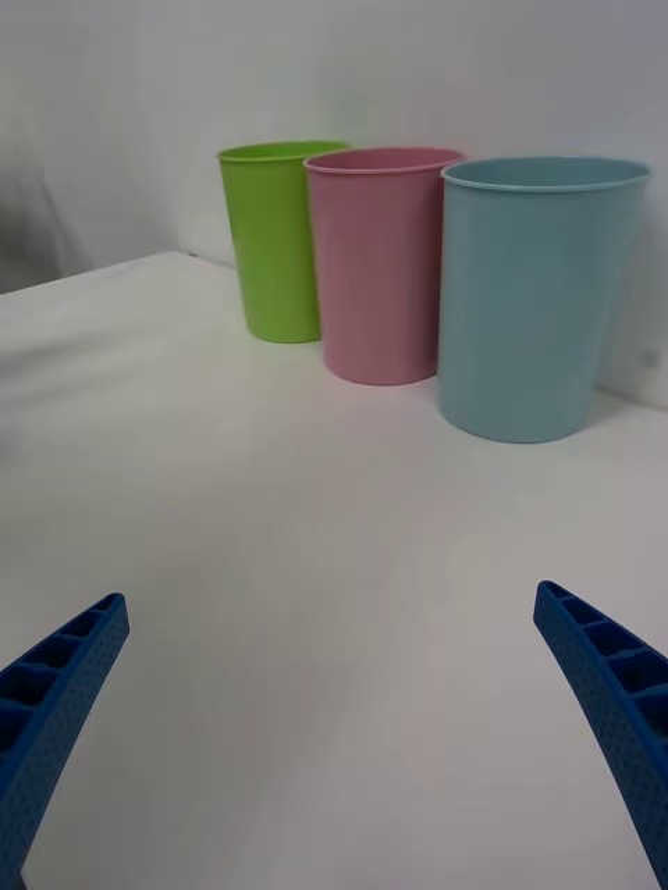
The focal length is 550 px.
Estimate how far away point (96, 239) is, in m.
1.427
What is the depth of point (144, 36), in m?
0.904
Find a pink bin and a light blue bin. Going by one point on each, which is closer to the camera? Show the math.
Pink bin: at (376, 232), depth ≈ 51.5 cm
Light blue bin: at (532, 276), depth ≈ 41.8 cm
Compare the depths: 41.8 < 51.5
Closer: light blue bin
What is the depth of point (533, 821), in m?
0.254
